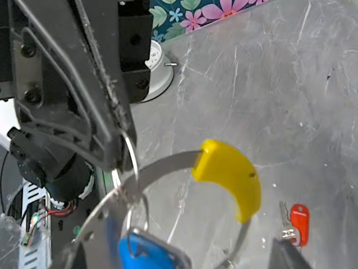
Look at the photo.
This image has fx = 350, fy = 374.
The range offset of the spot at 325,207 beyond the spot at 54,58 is 328 mm.
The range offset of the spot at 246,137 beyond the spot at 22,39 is 400 mm.
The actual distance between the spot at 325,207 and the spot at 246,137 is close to 137 mm.
